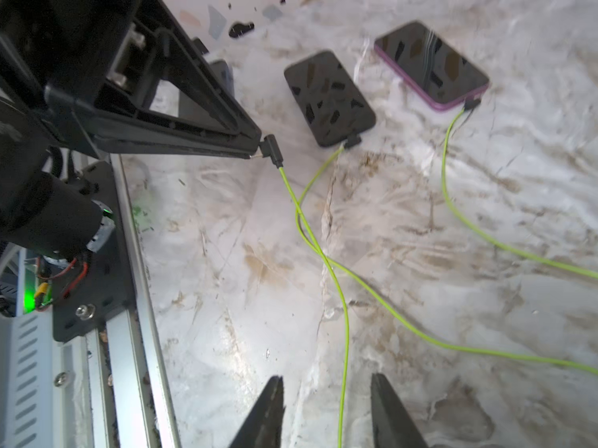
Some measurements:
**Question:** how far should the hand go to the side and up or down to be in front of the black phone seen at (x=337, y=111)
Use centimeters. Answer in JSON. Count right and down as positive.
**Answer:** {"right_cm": 0.8, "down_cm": -7.0}

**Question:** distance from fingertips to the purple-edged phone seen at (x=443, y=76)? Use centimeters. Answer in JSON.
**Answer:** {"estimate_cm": 33.3}

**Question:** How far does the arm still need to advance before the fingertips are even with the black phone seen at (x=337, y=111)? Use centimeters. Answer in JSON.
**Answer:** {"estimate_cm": 27.4}

